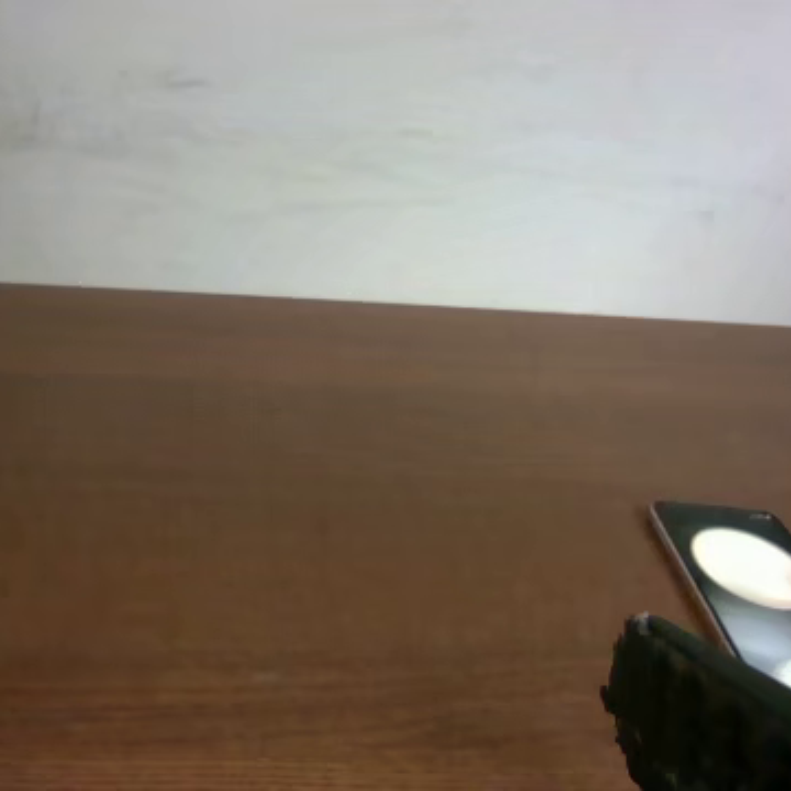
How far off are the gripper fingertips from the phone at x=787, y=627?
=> 334 mm
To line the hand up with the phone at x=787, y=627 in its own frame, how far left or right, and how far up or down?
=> 229 mm right, 168 mm down
